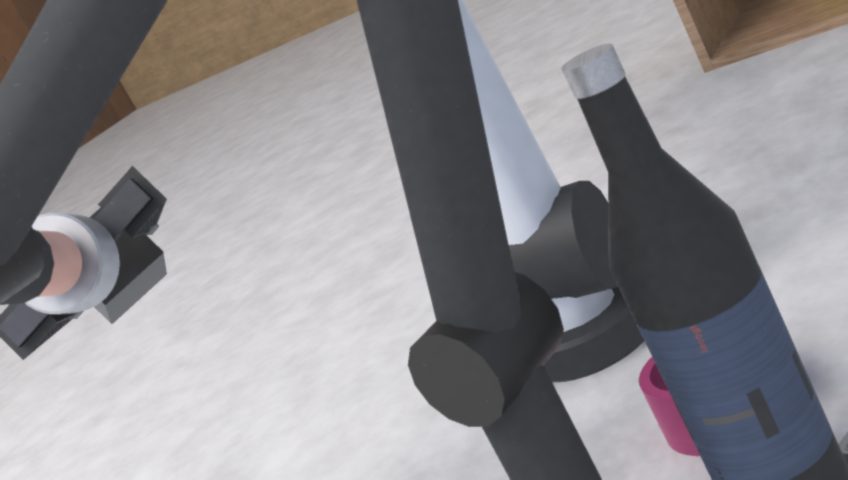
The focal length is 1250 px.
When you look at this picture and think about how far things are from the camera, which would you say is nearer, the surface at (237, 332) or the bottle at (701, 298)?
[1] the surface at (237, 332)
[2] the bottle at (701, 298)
[2]
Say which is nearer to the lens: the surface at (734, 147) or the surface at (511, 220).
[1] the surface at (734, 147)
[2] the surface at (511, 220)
[2]
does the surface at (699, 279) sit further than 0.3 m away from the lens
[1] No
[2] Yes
[2]
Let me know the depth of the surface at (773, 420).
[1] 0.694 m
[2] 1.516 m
[1]
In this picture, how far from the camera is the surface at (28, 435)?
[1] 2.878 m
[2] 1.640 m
[2]
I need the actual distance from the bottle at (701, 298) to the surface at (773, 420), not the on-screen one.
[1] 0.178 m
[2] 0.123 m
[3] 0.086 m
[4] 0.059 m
[3]
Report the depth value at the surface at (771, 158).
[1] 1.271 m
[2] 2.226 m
[1]
